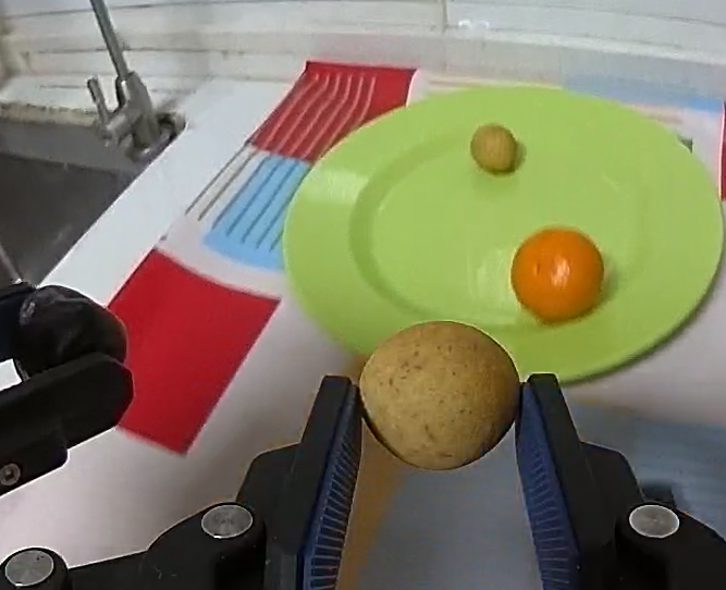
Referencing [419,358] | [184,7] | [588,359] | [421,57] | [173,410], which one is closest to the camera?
[419,358]

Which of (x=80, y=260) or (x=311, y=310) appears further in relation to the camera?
(x=80, y=260)

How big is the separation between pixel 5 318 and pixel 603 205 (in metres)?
0.280

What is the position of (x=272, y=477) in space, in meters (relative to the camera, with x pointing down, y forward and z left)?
(0.026, 0.093, 0.013)

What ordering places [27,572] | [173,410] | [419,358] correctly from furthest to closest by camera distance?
[173,410], [419,358], [27,572]

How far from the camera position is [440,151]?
376 millimetres

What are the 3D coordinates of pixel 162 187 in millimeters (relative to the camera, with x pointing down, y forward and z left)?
(-67, 421, 132)

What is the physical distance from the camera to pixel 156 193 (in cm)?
41.8

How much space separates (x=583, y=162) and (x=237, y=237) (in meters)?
0.195

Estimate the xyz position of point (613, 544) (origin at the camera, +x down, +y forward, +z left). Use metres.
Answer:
(0.031, 0.072, -0.029)

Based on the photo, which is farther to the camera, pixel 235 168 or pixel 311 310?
pixel 235 168

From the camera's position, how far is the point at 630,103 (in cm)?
36.9

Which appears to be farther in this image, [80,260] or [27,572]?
[80,260]

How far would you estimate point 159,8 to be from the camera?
1.673 ft

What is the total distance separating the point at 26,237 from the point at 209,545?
44.0cm

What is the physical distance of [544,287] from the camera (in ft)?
0.877

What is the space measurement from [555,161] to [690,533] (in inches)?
12.17

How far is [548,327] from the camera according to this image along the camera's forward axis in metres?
0.277

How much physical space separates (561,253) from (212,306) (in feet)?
0.569

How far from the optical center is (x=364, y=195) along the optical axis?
0.356 m

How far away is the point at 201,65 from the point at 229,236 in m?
0.225

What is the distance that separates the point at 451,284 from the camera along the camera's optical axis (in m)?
0.312

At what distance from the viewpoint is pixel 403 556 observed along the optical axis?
0.231m
